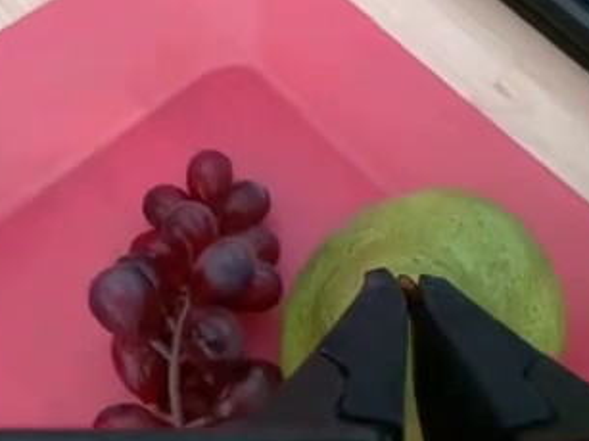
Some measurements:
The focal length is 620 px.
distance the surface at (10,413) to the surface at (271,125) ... 13.3 cm
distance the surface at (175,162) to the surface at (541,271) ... 14.3 cm
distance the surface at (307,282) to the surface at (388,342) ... 8.1 cm
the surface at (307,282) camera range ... 15.8 cm
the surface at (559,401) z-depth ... 6.1 cm
